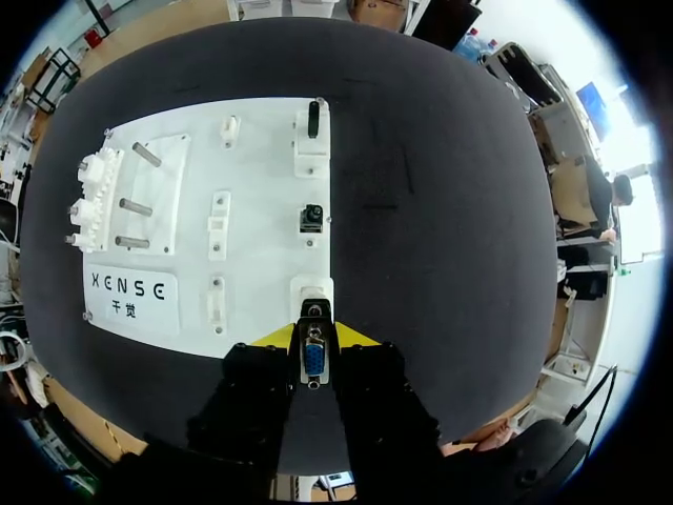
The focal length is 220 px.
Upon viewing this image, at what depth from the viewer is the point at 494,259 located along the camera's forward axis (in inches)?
8.69

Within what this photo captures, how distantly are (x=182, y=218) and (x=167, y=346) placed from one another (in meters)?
0.12

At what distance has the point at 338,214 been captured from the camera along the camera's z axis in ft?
0.65

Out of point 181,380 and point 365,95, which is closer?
point 181,380

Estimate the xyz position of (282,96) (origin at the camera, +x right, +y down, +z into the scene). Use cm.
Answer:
(-4.5, -16.2, 19.9)

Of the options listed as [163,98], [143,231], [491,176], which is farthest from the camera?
[491,176]

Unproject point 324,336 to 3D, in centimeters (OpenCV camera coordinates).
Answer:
(0.0, 4.4, 10.2)

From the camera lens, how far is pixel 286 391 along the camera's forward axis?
6.3cm

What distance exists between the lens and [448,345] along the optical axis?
0.20 m

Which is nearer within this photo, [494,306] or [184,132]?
[184,132]

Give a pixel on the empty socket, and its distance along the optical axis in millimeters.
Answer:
(312,289), 150 millimeters

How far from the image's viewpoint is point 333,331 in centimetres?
10.0

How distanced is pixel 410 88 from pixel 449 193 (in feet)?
0.49

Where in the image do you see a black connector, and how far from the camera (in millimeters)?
[312, 218], 159 millimeters

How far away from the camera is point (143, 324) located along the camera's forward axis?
154 millimetres

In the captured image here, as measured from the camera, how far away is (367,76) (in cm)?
21.5

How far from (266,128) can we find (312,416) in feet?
0.95

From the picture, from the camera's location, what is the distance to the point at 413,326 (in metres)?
0.20

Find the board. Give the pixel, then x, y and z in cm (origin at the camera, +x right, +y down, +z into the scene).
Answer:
(264, 158), at (-5.3, -7.8, 18.3)

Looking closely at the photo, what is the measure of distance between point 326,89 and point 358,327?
252 mm

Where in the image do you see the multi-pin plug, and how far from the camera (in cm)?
[313, 361], 9.7 cm
